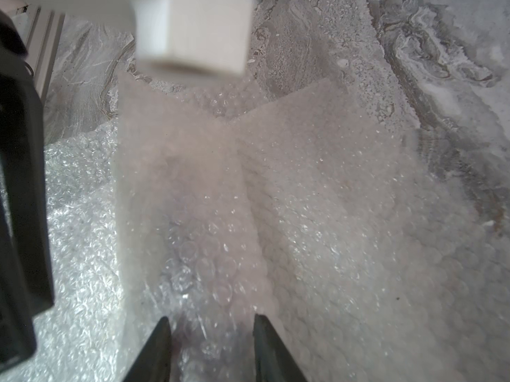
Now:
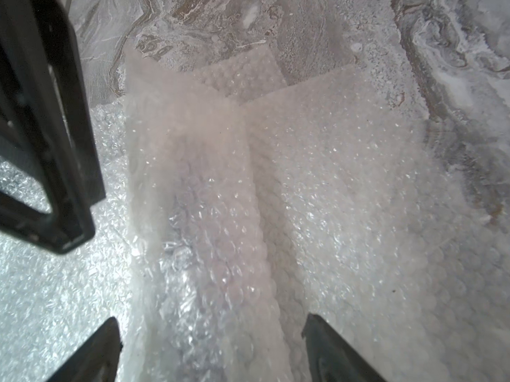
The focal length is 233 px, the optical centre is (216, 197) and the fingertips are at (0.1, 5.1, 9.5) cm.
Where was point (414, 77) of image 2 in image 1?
[401, 88]
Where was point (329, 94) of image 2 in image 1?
[310, 107]
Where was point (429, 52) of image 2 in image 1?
[413, 65]
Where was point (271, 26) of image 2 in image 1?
[259, 46]
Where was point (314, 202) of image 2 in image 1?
[307, 214]
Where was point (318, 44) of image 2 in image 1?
[305, 61]
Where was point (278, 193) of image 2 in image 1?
[270, 207]
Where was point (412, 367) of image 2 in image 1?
[428, 379]
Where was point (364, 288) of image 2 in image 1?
[368, 299]
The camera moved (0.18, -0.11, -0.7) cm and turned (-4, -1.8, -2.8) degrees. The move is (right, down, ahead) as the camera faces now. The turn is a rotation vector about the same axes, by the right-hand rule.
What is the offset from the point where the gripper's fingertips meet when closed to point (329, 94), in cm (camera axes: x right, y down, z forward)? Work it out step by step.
In image 1: (310, 107)
Lens distortion: small
Corrected for the turn = (310, 107) rotated by (4, 1.8, 2.8) degrees = (326, 92)
Parallax in x = 326 - 329 = -3 px, too small to triangulate
Depth by eye: about 19.8 cm
Right of the camera: about 9.7 cm
Down from the camera: about -8.2 cm
From the fingertips = (right, down, depth) - fingertips = (9.7, -8.2, 19.8) - (0.1, 5.1, 9.5) = (9.6, -13.3, 10.3) cm
If I closed now, would that point be between the fingertips? no
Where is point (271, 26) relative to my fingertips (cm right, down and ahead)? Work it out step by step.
In image 1: (259, 46)
Lens distortion: small
Corrected for the turn = (259, 46) rotated by (4, 1.8, 2.8) degrees = (277, 23)
Parallax in x = 277 - 271 = 6 px, too small to triangulate
Depth by eye: about 24.0 cm
Right of the camera: about 5.7 cm
Down from the camera: about -16.5 cm
From the fingertips = (right, down, depth) - fingertips = (5.7, -16.5, 24.0) - (0.1, 5.1, 9.5) = (5.6, -21.6, 14.5) cm
If I closed now, would that point be between the fingertips? no
